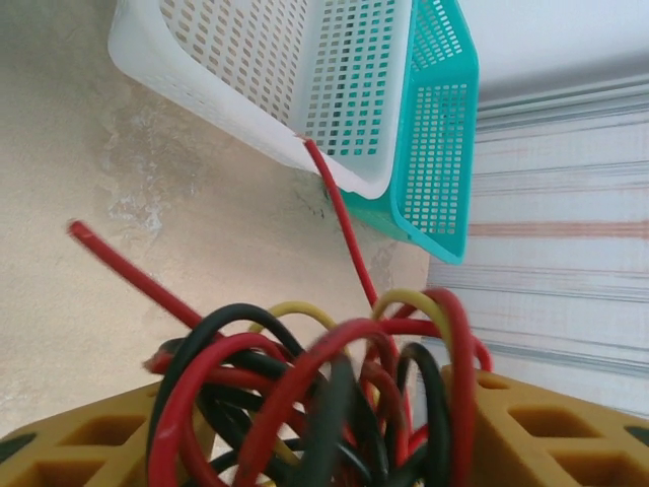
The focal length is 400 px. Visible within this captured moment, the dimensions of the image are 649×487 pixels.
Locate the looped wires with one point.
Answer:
(305, 376)

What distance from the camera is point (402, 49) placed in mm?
395

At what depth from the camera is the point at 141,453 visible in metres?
0.061

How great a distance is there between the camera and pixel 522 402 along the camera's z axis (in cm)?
7.1

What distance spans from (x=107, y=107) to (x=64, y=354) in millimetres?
163

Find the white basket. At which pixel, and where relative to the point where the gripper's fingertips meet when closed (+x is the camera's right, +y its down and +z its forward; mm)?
[255, 61], offset (-61, -201, 271)

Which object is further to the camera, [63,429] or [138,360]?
[138,360]

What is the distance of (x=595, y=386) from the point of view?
631 mm

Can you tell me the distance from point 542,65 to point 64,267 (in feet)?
2.852

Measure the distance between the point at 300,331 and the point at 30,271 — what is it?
269 millimetres

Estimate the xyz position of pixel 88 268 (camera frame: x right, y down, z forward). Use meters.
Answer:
(-0.151, 0.018, 0.255)

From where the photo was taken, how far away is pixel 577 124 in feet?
2.423

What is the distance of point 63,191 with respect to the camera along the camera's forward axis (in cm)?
24.3

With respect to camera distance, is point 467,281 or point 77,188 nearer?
point 77,188

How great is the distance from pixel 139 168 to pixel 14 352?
0.137 meters

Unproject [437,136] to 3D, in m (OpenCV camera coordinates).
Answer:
(0.189, -0.168, 0.635)

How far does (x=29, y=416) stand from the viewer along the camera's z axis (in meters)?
0.230

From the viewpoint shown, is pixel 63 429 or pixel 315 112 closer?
pixel 63 429

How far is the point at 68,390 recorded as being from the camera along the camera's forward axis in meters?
0.247
